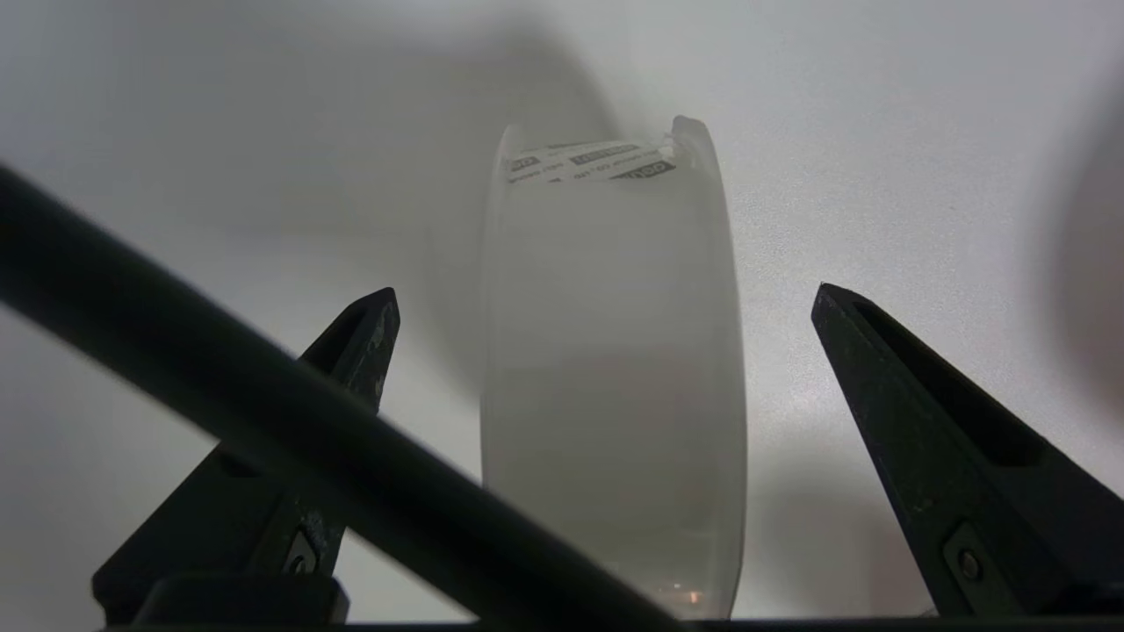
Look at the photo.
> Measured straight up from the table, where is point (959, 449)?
around 10 cm
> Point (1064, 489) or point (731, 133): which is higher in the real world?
point (1064, 489)
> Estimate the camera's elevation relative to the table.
around 17 cm
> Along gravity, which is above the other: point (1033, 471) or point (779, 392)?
point (1033, 471)
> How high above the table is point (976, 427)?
around 9 cm
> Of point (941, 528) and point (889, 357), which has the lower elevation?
point (889, 357)
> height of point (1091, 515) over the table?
around 11 cm
